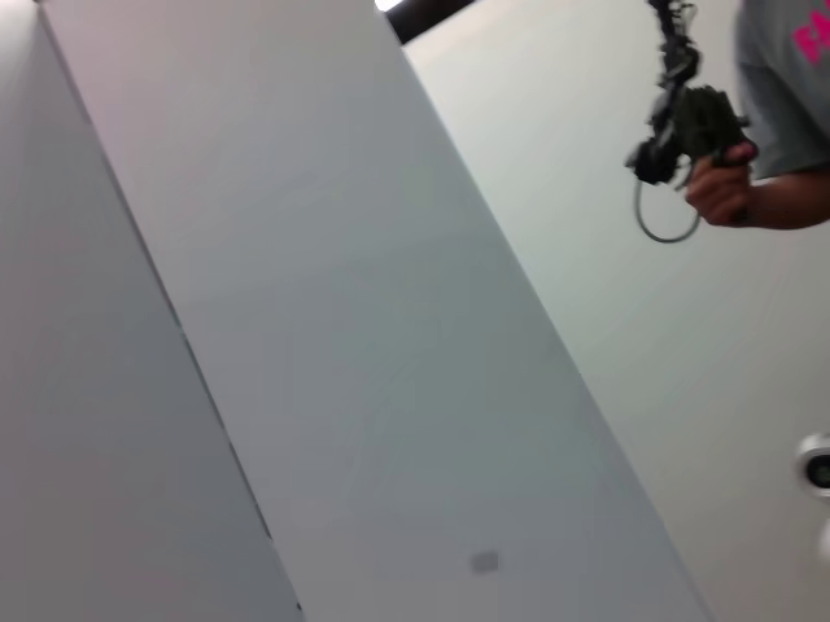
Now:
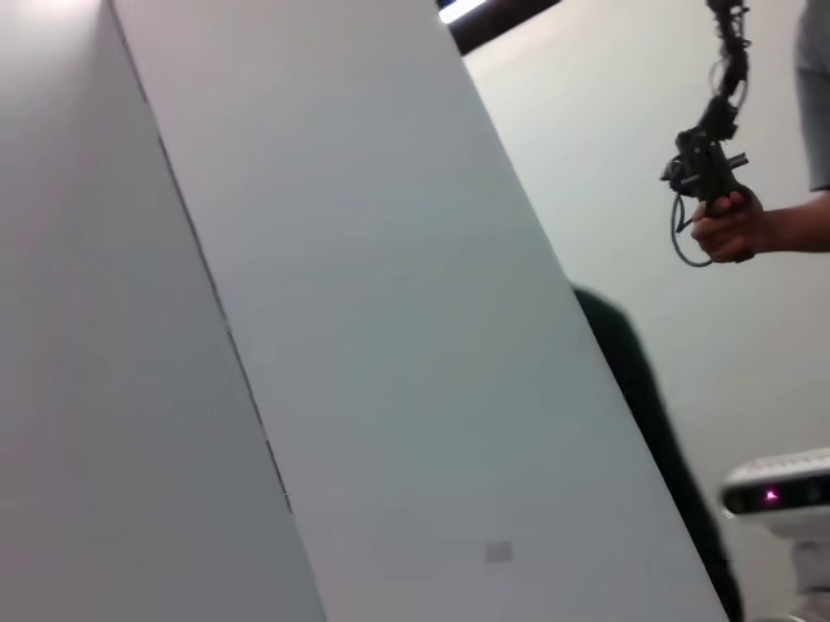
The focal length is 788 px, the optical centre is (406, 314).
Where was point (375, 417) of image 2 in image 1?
[349, 435]
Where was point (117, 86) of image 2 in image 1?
[57, 108]
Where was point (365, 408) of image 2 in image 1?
[338, 426]
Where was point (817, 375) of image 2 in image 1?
[765, 351]
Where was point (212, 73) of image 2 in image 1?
[156, 90]
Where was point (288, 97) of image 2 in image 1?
[238, 112]
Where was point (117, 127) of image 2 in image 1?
[60, 152]
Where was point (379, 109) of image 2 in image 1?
[332, 121]
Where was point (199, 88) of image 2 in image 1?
[143, 107]
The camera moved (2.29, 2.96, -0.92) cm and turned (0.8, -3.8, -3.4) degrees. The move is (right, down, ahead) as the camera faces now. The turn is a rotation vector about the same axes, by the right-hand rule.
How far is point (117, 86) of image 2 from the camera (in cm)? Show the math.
Same point in image 1: (57, 108)
Lens distortion: small
Without the rotation = (57, 108) rotated by (-0.8, 3.8, 3.4) degrees = (131, 107)
Shift in y = 107 − 86 = 21 px
Pixels from centre = 107 − 314 = -207 px
Depth = (focal length × move down − pixels from centre × move ahead) / shift = (788 × 2.96 − (-207) × (-0.92)) / 21 = (2332.48 − 190.44) / 21 = 2142.04 / 21 = 102.0 cm
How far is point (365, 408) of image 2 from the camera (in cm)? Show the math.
Same point in image 1: (338, 426)
Lens distortion: small
Without the rotation = (338, 426) rotated by (-0.8, 3.8, 3.4) degrees = (383, 434)
Shift in y = 434 − 408 = 26 px
Pixels from centre = 434 − 314 = 120 px
Depth = (focal length × move down − pixels from centre × move ahead) / shift = (788 × 2.96 − 120 × (-0.92)) / 26 = (2332.48 − (-110.4)) / 26 = 2442.88 / 26 = 94.0 cm
